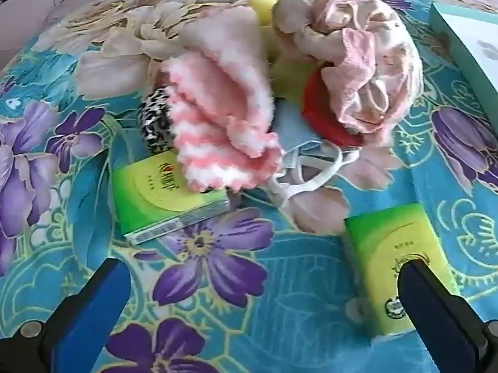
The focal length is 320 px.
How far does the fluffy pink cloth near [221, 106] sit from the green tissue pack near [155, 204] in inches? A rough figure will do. 3 in
